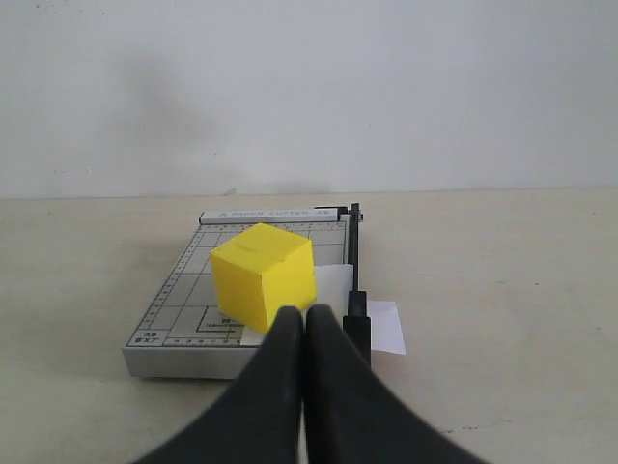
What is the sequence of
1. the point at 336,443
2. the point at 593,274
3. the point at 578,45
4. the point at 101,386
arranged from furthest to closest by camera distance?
1. the point at 578,45
2. the point at 593,274
3. the point at 101,386
4. the point at 336,443

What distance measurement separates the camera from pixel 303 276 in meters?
0.394

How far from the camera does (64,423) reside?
36.9 centimetres

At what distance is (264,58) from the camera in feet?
2.050

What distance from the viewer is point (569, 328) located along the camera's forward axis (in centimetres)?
41.5

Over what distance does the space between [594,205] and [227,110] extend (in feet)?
1.609

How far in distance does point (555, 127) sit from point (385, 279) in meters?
0.320

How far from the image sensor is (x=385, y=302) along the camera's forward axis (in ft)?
1.519

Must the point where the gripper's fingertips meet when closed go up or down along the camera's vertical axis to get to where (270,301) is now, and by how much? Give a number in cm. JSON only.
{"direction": "down", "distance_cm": 3.9}

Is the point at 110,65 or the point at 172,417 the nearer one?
the point at 172,417

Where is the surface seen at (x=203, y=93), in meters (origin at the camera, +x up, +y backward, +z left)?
(0.154, -0.658, 0.139)

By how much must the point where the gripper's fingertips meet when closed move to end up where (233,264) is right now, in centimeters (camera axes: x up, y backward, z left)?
(-1.2, -25.0, 5.5)

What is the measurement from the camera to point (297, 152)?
2.232 feet

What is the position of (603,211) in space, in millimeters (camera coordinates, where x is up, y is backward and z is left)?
(-7, -585, -363)

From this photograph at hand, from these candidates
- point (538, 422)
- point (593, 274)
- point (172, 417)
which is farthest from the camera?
point (593, 274)

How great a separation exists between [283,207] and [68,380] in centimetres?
34.6

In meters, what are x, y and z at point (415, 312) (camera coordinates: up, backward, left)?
(-0.101, -0.449, -0.105)

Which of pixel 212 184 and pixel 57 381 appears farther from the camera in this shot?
pixel 212 184

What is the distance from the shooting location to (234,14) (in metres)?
0.605

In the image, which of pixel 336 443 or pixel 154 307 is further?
pixel 154 307

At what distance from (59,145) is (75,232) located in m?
0.158

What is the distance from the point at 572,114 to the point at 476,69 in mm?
136

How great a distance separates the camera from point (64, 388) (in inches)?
15.83

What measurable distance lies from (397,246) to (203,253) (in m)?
0.221

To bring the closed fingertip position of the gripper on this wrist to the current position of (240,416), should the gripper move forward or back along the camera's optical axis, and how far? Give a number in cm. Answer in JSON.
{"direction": "back", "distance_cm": 4.9}

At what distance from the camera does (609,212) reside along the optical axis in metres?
0.582

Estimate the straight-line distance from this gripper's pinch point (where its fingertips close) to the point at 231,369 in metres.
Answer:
0.283
